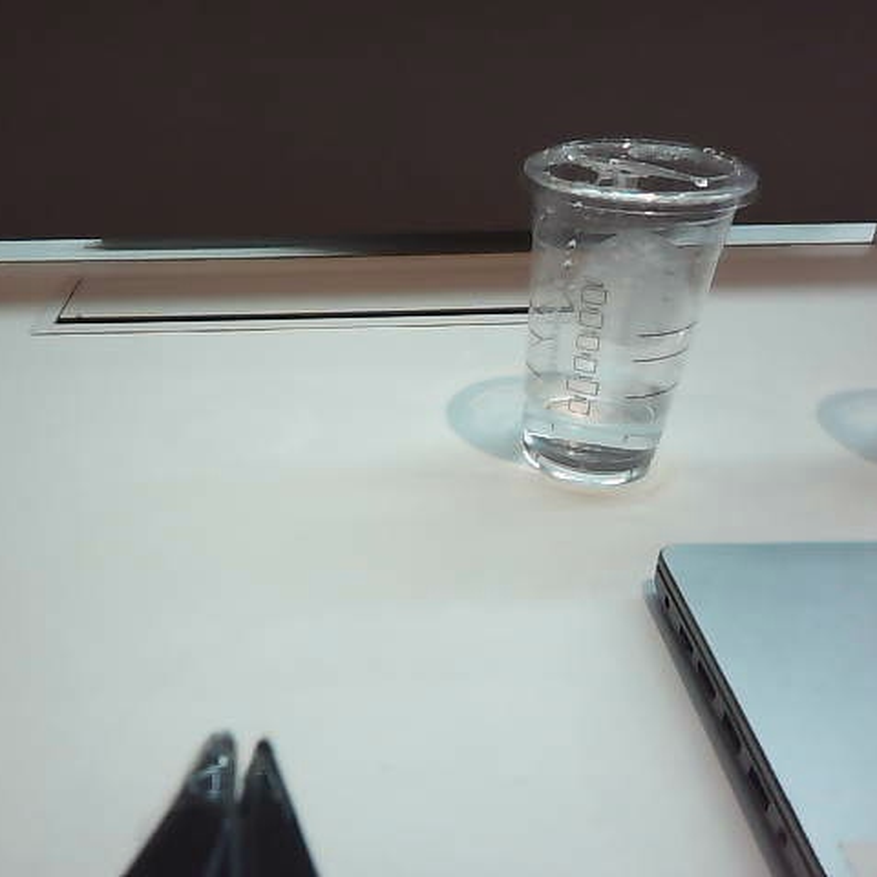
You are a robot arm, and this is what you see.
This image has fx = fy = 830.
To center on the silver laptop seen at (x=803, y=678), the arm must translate right.
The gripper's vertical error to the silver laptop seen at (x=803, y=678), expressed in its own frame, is 123 millimeters down.
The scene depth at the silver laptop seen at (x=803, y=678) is 275 millimeters.
